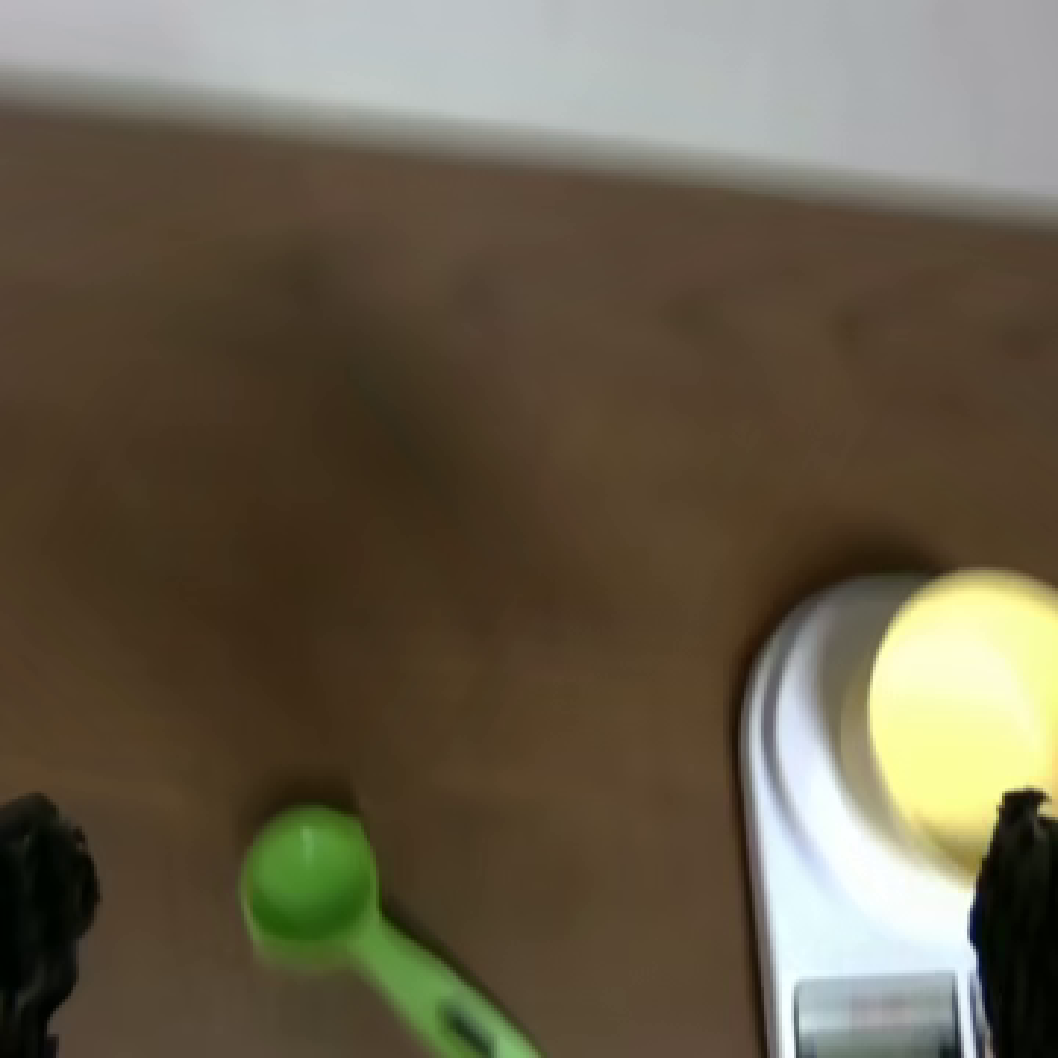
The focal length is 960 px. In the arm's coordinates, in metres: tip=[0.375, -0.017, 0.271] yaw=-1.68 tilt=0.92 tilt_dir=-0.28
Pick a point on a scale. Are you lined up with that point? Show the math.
Scale: pixel (871, 985)
Where the gripper would land, going straight down: (372, 946)
Error right in the image ≈ 0.186 m
Error up in the image ≈ -0.012 m
Image right, in the arm's axes = (cos(yaw), sin(yaw)) = (cos(-1.68), sin(-1.68)) = (-0.109, -0.994)
Image up, in the arm's axes = (-sin(yaw), cos(yaw)) = (0.994, -0.109)
Move = error right × image right + error up × image up = 0.186 × (-0.109, -0.994) + (-0.012) × (0.994, -0.109) = (-0.032, -0.184) m
Target = tip + move = (0.375, -0.017) + (-0.032, -0.184) = (0.343, -0.201) m
Distance to move = √((-0.032)² + (-0.184)²) = 0.187 m
Lined up (within 0.02 m)? 0.187 ≥ 0.02, so no
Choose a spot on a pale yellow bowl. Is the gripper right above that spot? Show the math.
Pale yellow bowl: pixel (1009, 695)
Where the gripper would land, going straight down: (372, 946)
Error right in the image ≈ 0.249 m
Error up in the image ≈ 0.098 m
Image right, in the arm's axes = (cos(yaw), sin(yaw)) = (cos(-1.68), sin(-1.68)) = (-0.109, -0.994)
Image up, in the arm's axes = (-sin(yaw), cos(yaw)) = (0.994, -0.109)
Move = error right × image right + error up × image up = 0.249 × (-0.109, -0.994) + 0.098 × (0.994, -0.109) = (0.070, -0.258) m
Target = tip + move = (0.375, -0.017) + (0.070, -0.258) = (0.445, -0.275) m
Distance to move = √(0.070² + (-0.258)²) = 0.267 m
Lined up (within 0.02 m)? 0.267 ≥ 0.02, so no
